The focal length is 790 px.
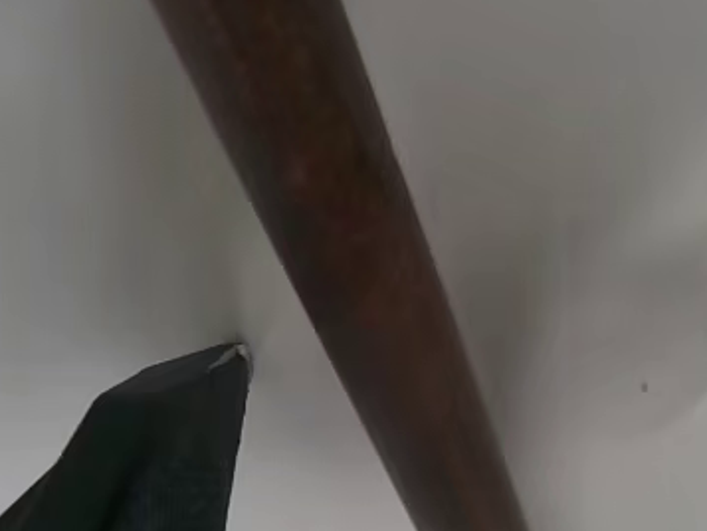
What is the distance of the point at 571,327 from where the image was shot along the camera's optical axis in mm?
104

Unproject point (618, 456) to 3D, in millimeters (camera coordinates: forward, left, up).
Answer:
(112, -39, -29)

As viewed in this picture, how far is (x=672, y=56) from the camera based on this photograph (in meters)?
0.089

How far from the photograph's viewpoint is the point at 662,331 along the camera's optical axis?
4.12 inches

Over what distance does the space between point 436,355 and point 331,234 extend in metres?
0.020

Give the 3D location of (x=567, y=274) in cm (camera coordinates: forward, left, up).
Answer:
(10.0, -2.8, -0.1)

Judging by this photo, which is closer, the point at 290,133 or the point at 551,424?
the point at 290,133

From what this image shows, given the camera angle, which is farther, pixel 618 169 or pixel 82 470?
pixel 618 169

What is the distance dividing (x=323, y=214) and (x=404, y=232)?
10 mm

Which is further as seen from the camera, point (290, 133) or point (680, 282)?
point (680, 282)

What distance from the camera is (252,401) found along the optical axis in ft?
0.313

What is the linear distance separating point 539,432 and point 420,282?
0.112 ft

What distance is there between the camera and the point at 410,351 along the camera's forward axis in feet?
0.295

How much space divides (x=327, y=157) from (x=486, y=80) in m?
0.021

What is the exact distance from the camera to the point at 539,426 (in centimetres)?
10.8

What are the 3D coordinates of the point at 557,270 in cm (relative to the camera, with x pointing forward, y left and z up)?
(10.0, -2.6, -0.1)

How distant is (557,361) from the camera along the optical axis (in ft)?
0.346

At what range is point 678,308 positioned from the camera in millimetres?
103

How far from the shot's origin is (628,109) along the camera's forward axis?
0.091 meters

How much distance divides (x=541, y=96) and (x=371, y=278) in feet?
0.094

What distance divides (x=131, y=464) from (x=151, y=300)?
0.099 ft
